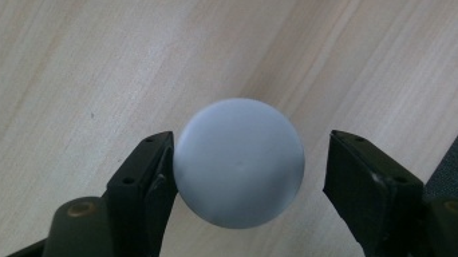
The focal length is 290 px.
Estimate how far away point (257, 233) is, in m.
0.15
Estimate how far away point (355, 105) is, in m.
0.15
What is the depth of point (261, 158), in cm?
8.9
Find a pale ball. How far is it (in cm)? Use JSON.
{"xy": [239, 161], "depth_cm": 8.9}
